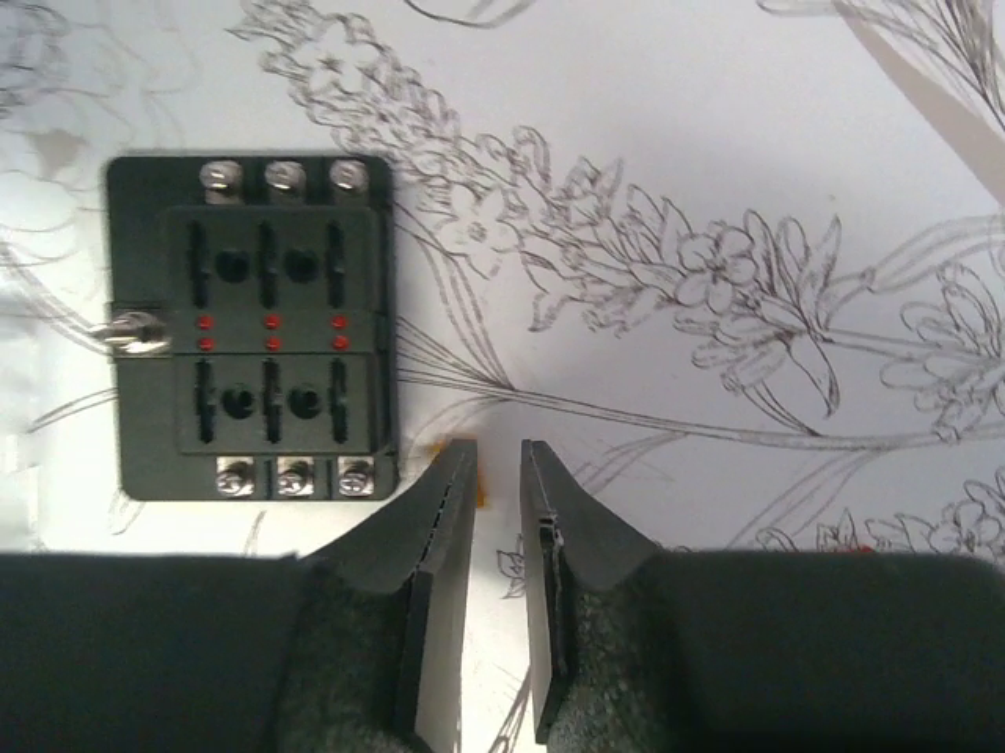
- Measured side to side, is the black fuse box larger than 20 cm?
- no
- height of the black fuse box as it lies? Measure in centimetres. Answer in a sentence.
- The black fuse box rises 2 cm from the table.
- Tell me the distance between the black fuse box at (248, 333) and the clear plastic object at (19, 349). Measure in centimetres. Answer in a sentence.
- The straight-line distance between the black fuse box at (248, 333) and the clear plastic object at (19, 349) is 7 cm.
